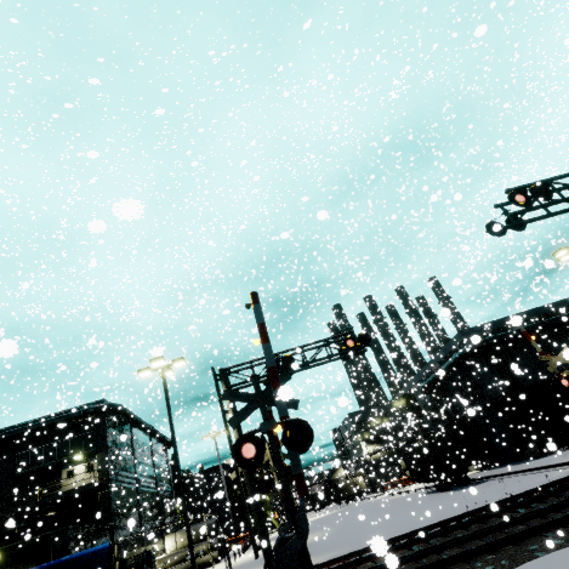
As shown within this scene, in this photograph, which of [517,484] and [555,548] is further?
[517,484]

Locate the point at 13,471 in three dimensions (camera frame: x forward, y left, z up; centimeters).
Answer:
(3218, 2332, -1601)

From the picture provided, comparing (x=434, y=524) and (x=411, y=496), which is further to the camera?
(x=411, y=496)

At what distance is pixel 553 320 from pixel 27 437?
154 ft

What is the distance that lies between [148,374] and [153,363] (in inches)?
53.7

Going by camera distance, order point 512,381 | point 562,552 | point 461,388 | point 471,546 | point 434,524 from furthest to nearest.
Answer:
1. point 461,388
2. point 512,381
3. point 434,524
4. point 471,546
5. point 562,552

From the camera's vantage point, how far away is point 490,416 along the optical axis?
3854 cm

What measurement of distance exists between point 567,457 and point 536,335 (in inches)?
567

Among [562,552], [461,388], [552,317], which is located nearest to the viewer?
[562,552]

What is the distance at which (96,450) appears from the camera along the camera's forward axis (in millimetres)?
33173

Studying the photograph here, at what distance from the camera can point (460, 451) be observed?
3214 centimetres

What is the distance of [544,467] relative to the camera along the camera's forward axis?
25.7 m

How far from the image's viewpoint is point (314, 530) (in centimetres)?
3974

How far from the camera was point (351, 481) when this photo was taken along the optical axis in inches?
3190

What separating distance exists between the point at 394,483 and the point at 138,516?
4847 cm

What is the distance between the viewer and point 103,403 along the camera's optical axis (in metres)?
34.2

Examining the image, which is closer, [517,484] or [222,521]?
[517,484]

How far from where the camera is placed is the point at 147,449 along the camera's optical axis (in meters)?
46.5

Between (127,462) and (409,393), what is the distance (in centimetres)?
3540

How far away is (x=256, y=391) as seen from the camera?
1003 centimetres

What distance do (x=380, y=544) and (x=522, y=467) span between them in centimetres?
3300

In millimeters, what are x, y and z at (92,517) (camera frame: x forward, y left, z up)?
(31023, 15590, -18704)

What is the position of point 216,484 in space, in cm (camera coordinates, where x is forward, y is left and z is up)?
(7067, 1264, -3565)
